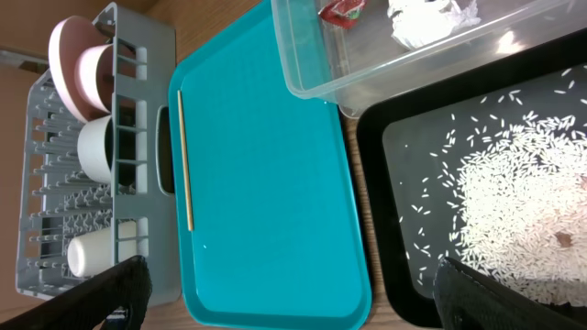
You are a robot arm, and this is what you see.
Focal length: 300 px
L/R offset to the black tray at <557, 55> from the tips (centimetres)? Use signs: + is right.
+18.3
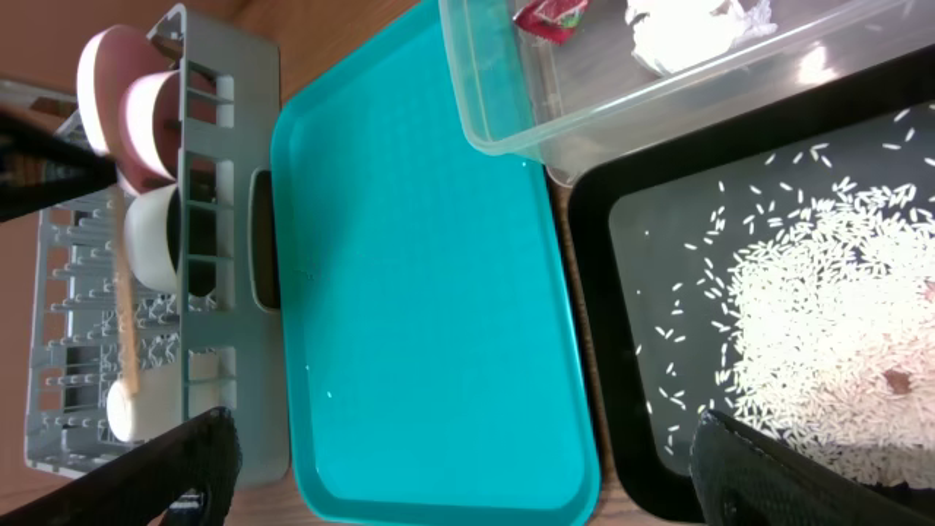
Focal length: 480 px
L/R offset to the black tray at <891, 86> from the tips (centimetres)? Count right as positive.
+18.5
